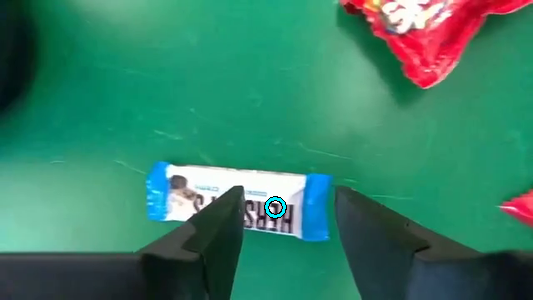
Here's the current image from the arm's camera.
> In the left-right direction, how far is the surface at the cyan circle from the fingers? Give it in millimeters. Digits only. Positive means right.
-7
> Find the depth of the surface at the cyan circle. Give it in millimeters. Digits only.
139
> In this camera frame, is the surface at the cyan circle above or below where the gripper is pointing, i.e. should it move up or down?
down
